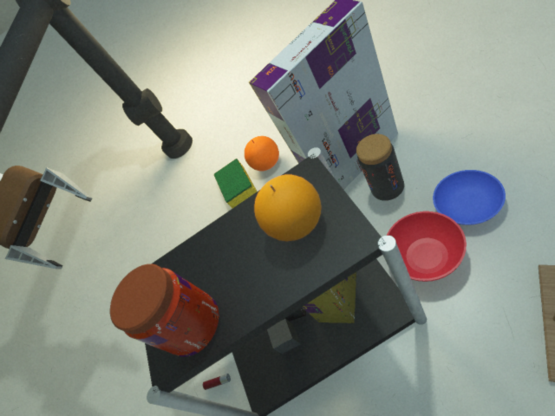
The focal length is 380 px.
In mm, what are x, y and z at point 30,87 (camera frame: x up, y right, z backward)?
(637, -1308, -2029)

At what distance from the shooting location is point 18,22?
0.732m

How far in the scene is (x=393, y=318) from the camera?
603mm

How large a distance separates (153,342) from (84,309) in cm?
66.5

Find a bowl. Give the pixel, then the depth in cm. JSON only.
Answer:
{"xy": [469, 197], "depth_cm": 67.0}

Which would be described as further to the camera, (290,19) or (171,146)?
(290,19)

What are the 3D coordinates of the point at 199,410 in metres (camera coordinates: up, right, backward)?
(-0.257, -0.098, -0.485)

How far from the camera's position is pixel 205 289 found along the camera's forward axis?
1.567ft

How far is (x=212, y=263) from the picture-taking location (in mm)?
494

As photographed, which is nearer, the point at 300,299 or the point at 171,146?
the point at 300,299

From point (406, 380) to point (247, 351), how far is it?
0.268m

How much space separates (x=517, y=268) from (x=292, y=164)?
499 mm

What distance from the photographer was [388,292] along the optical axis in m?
0.628

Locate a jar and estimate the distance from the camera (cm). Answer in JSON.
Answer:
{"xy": [380, 166], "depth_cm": 65.4}

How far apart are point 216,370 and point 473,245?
500mm

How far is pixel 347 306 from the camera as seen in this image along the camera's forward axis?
0.600m

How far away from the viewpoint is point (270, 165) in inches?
35.12

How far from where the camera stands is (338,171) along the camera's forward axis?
29.84 inches

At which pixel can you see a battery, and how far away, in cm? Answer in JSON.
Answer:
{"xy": [216, 381], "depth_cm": 67.6}

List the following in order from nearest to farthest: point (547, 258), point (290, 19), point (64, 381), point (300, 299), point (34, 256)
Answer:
1. point (300, 299)
2. point (34, 256)
3. point (547, 258)
4. point (64, 381)
5. point (290, 19)

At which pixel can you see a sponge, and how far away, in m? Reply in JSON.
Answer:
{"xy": [234, 183], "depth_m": 0.899}
